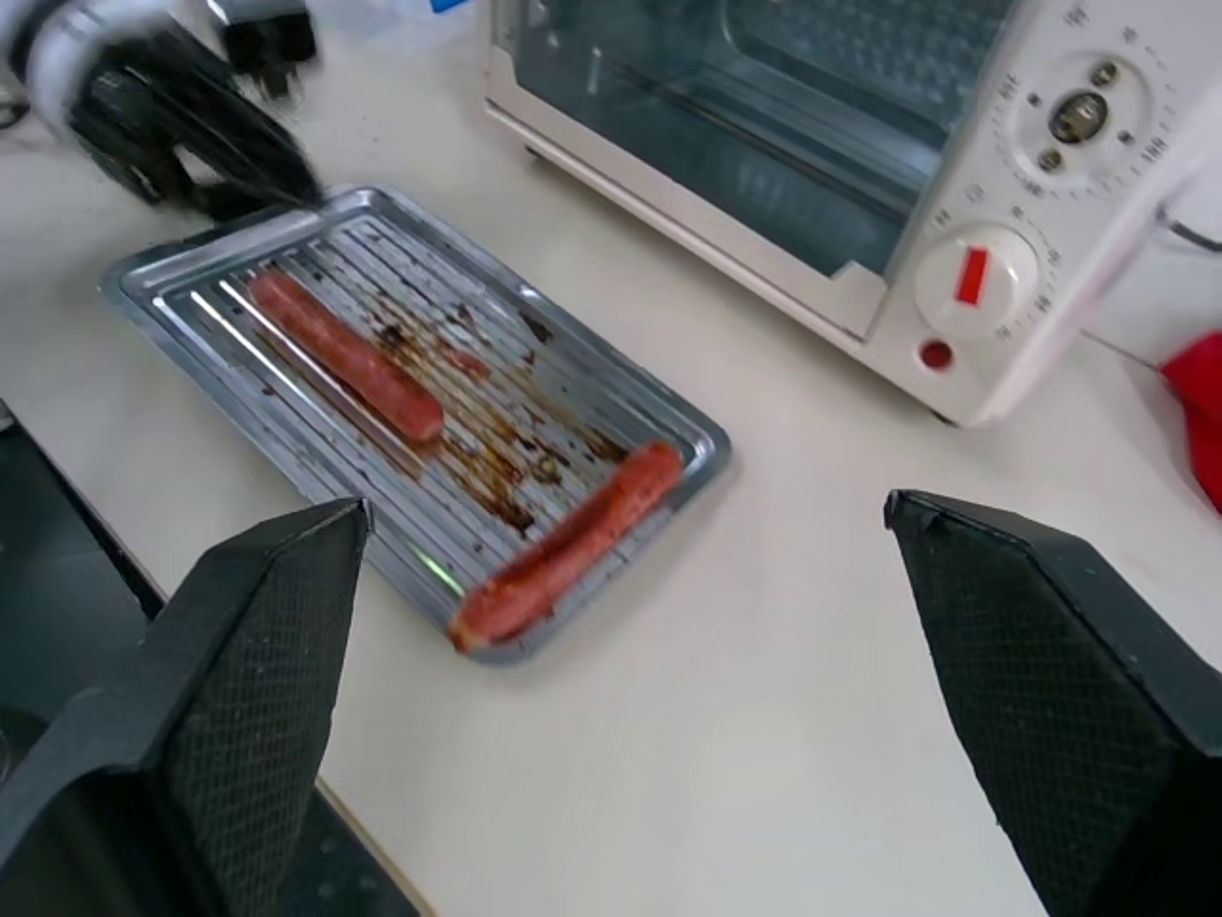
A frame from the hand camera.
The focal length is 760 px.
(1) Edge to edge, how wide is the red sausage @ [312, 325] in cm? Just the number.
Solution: 1.9
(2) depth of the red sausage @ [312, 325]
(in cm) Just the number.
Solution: 32.6
